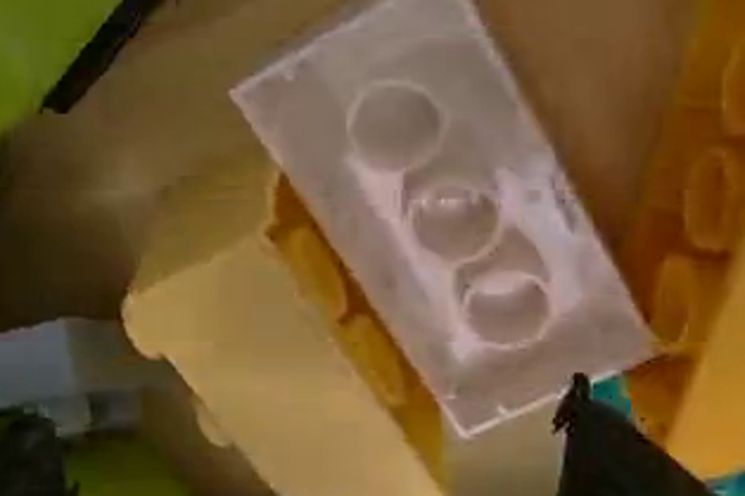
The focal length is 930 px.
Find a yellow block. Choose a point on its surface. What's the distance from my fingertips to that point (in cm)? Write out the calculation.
Where the fingertips would meet: at (314, 459), depth ≈ 9.5 cm
Yellow block: at (245, 297), depth ≈ 11.0 cm
Ahead = object depth − fingertip depth = 11.0 − 9.5 = 1.5 cm
Right of the fingertips ≈ -0.8 cm
Down from the fingertips ≈ -1.4 cm
Total distance = √(ahead² + right² + down²) = √(1.5² + (-0.8)² + (-1.4)²) = 2.2 cm
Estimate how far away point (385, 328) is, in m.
0.129
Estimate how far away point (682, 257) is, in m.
0.122
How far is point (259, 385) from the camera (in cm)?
11.4
